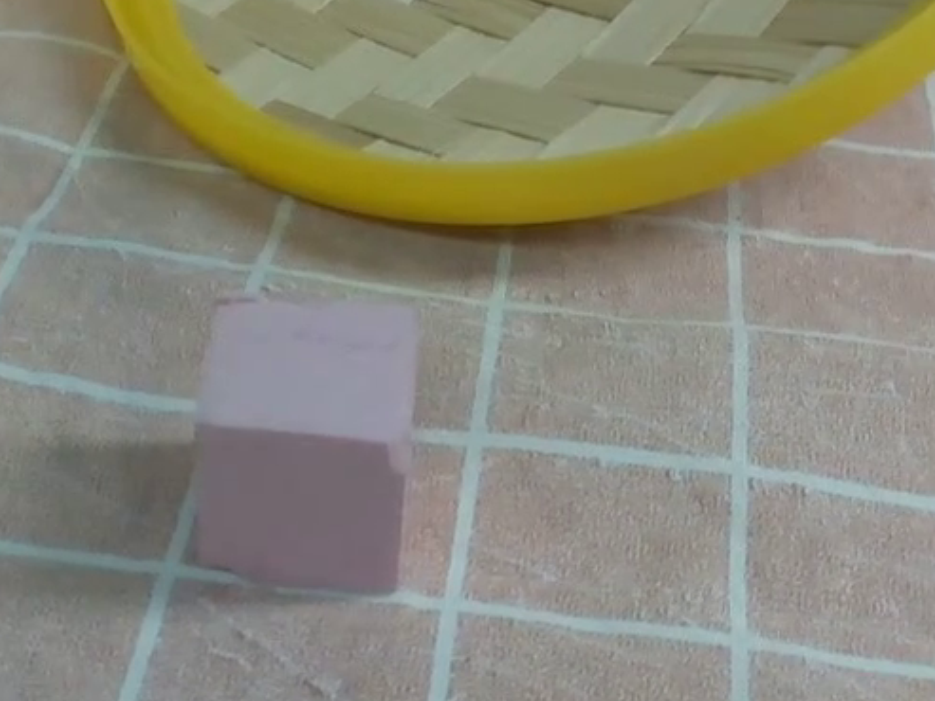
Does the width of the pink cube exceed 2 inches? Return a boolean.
false

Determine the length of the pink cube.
1.8 inches

